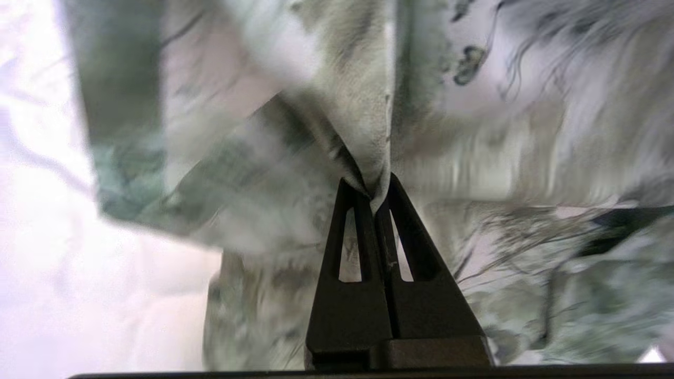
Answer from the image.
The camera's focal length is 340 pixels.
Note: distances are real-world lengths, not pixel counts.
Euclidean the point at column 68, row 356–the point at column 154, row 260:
9 cm
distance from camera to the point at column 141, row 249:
32 cm
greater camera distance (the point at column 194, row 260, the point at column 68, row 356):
the point at column 194, row 260
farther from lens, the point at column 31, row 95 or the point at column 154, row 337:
the point at column 31, row 95
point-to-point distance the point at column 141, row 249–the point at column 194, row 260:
5 cm
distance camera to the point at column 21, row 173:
32 cm
